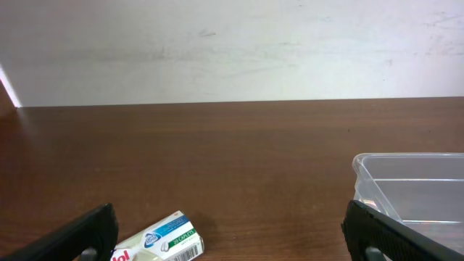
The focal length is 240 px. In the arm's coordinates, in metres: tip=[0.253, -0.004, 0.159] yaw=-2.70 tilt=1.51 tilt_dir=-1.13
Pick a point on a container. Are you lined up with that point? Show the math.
Container: at (409, 184)
Spot straight below the gripper: below the picture
Error right in the picture ~ 0.199 m
Error up in the picture ~ 0.134 m
Picture right, in the arm's axes = (cos(yaw), sin(yaw)) = (cos(-2.70), sin(-2.70)) = (-0.904, -0.427)
Picture up, in the arm's axes = (-sin(yaw), cos(yaw)) = (0.427, -0.904)
Move = error right * picture right + error up * picture up = 0.199 * (-0.904, -0.427) + 0.134 * (0.427, -0.904) = (-0.123, -0.206) m
Goal = tip + move = (0.253, -0.004) + (-0.123, -0.206) = (0.130, -0.210) m
Distance to move = sqrt((-0.123)**2 + (-0.206)**2) = 0.240 m
Lined up (within 0.02 m)? 0.240 >= 0.02, so no
